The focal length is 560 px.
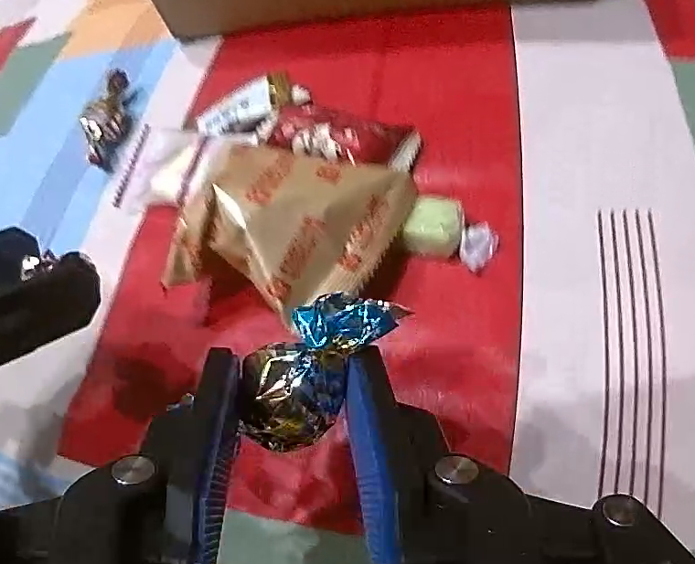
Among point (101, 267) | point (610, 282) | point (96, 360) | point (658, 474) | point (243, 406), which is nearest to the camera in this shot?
point (243, 406)

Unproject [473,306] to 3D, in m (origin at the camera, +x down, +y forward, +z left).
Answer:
(0.009, 0.181, -0.041)

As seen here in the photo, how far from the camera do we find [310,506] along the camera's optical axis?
0.528ft

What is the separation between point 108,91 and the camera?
0.27 metres

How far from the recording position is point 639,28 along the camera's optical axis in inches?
8.64

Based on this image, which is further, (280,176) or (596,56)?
(596,56)

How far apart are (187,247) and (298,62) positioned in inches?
5.15

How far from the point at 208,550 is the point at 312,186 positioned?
0.12 m

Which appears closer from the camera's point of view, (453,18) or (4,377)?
(4,377)

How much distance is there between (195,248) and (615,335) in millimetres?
137

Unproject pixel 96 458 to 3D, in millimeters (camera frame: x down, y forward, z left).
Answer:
(66, 184, 89)

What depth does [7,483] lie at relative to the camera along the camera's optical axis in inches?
7.29

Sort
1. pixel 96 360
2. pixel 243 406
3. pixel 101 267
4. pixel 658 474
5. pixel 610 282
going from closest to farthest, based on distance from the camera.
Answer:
pixel 243 406 < pixel 658 474 < pixel 610 282 < pixel 96 360 < pixel 101 267

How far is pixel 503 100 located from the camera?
21.9cm

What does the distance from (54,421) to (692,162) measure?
0.866 feet

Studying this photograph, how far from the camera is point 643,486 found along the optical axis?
14.0cm

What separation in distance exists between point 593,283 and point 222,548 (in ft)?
0.47

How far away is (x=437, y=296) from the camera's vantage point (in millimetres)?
185

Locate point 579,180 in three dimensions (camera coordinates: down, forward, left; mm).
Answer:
(-35, 192, -85)

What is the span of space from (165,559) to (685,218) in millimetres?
187

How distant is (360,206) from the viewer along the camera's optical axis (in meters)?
0.18

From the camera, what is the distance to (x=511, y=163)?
0.20m

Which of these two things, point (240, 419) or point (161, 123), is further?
point (161, 123)
